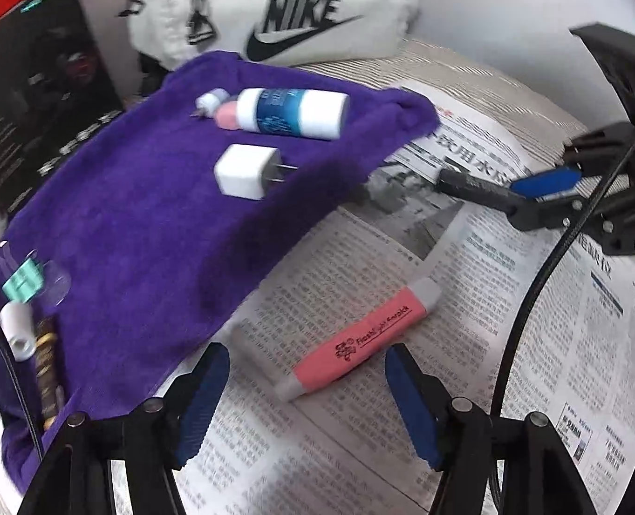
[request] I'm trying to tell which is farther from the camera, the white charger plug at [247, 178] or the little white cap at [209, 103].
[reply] The little white cap.
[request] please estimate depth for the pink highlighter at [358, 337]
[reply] 4.7 in.
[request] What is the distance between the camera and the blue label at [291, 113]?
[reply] 6.9 in.
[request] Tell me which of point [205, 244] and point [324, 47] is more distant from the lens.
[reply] Point [324, 47].
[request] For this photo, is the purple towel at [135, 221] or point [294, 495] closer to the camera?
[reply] Point [294, 495].
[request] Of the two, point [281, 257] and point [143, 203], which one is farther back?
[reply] Point [143, 203].
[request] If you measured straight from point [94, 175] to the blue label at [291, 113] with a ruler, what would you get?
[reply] 7.3 in.
